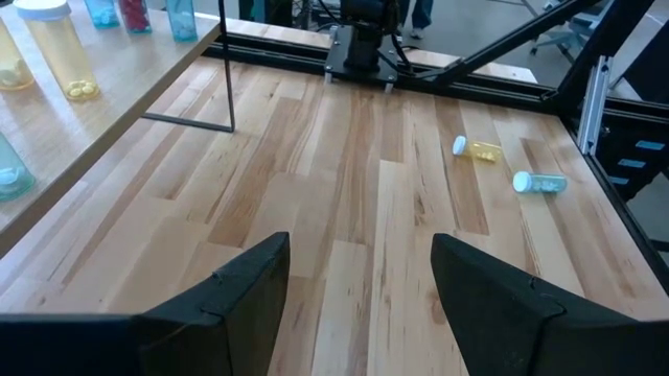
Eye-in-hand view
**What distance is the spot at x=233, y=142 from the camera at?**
0.448 meters.

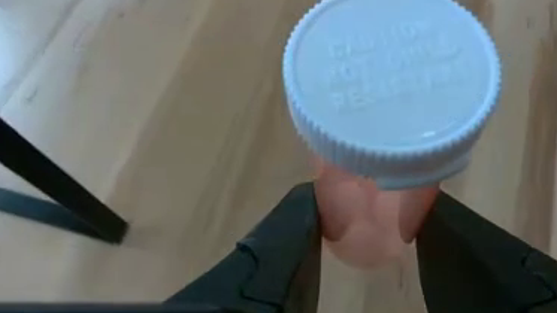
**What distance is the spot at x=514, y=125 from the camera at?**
0.250 meters.

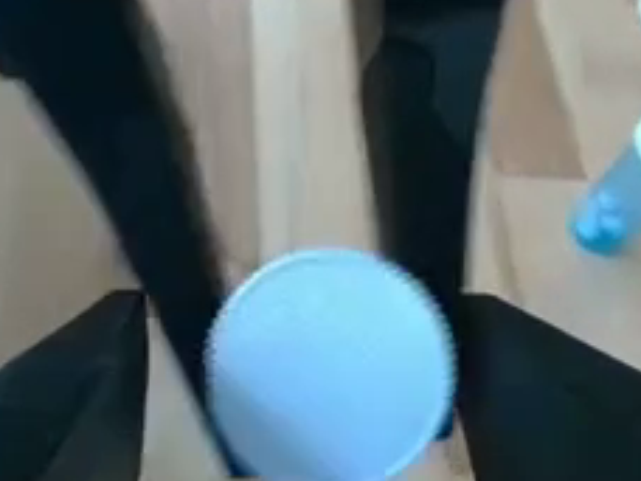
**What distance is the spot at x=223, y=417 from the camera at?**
0.103 meters.

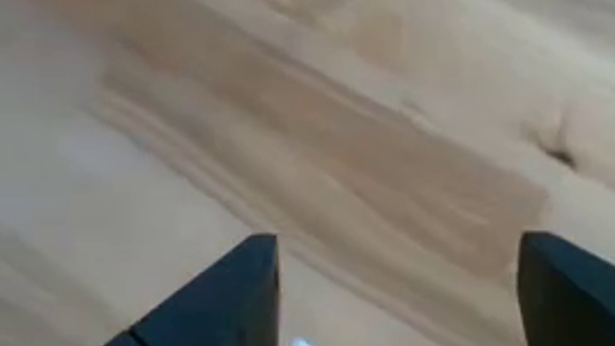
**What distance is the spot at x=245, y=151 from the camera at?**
0.278 meters.

